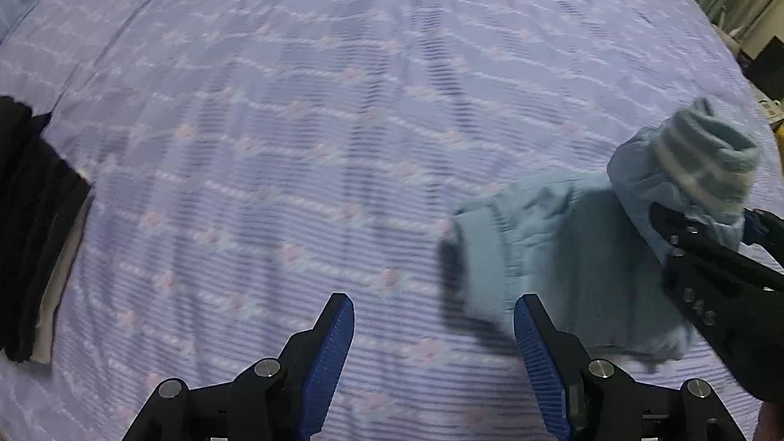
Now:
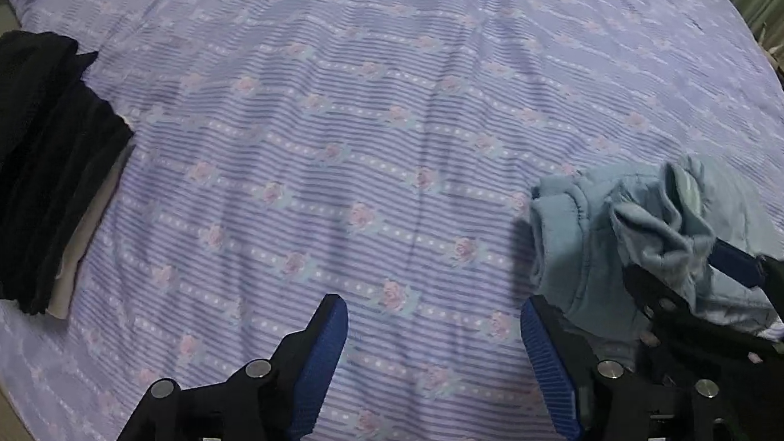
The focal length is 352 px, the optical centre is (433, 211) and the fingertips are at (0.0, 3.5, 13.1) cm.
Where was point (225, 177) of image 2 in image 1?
[172, 225]
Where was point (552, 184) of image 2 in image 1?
[475, 204]
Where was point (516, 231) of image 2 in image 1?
[440, 258]
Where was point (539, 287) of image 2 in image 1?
[465, 308]
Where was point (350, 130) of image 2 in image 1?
[279, 171]
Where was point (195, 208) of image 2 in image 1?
[149, 255]
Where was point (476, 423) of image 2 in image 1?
out of view
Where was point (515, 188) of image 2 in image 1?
[438, 214]
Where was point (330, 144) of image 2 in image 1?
[262, 186]
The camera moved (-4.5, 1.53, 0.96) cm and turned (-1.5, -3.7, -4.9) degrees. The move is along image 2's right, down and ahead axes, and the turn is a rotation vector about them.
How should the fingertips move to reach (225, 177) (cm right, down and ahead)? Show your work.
Same point in image 1: (172, 225)
Lens distortion: too large to triangulate
Depth by eye ≈ 27.4 cm
Right of the camera ≈ -18.6 cm
Down from the camera ≈ -3.0 cm
From the fingertips = (right, down, depth) - fingertips = (-18.6, -3.0, 27.4) - (0.0, 3.5, 13.1) = (-18.6, -6.5, 14.3) cm
Would the fingertips close on that exact spot? no
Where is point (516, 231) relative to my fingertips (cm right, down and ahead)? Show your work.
Same point in image 1: (440, 258)
Lens distortion: small
Without the rotation = (440, 258) rotated by (1.5, 3.7, 4.9) degrees = (459, 250)
Shift in x = 459 - 516 = -57 px
Pixels from centre = 459 - 433 = 26 px
Depth = (focal length * move right - pixels from centre * move ahead) / shift = (352 * (-4.5) - 26 * 0.96) / (-57) = (-1584 - 24.96) / (-57) = -1608.96 / (-57) = 28.2 cm
Right of the camera = (x - centre x) * depth / focal length = (516 - 433) * 28.2 / 352 = 6.6 cm
Down from the camera = (y - centre y) * depth / focal length = (231 - 211) * 28.2 / 352 = 1.6 cm
From the fingertips = (right, down, depth) - fingertips = (6.6, 1.6, 28.2) - (0.0, 3.5, 13.1) = (6.6, -1.9, 15.1) cm
Would the fingertips close on that exact spot? no
